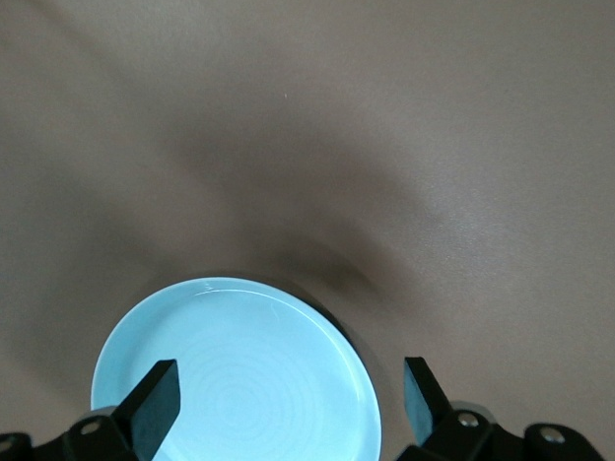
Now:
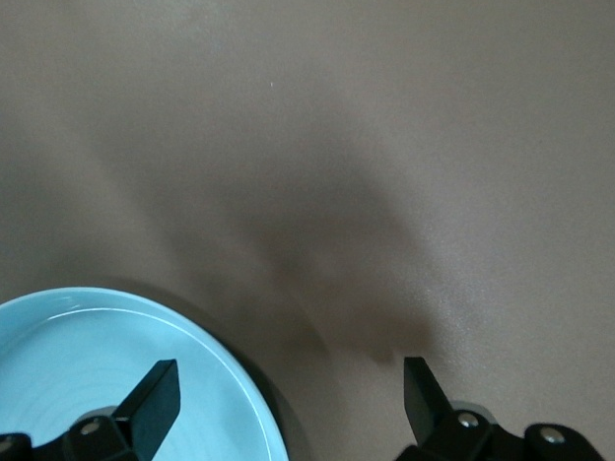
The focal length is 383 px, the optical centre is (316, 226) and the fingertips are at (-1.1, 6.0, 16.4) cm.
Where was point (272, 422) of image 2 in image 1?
[349, 348]
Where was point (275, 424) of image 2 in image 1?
[351, 349]
